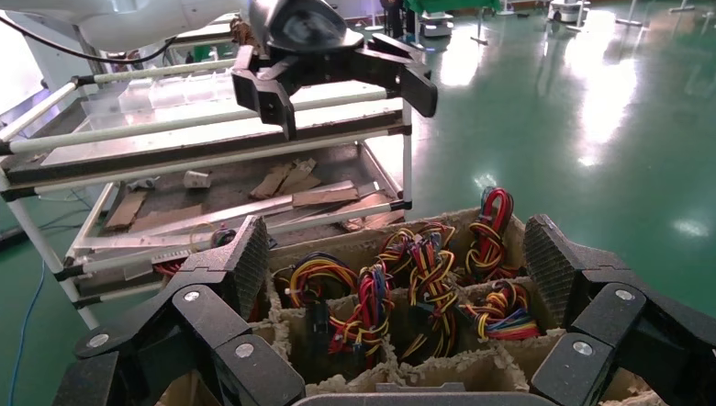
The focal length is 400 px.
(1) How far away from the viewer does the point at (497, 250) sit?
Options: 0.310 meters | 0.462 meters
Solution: 0.462 meters
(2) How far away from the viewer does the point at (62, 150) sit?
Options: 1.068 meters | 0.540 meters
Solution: 1.068 meters
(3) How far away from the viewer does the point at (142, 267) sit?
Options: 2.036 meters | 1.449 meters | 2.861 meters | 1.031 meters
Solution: 1.449 meters
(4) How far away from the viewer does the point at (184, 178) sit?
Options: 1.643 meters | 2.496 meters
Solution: 1.643 meters
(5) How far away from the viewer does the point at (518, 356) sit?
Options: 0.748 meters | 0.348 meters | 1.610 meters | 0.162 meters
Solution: 0.348 meters
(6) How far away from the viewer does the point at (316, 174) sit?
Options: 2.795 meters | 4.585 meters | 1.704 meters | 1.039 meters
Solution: 1.704 meters
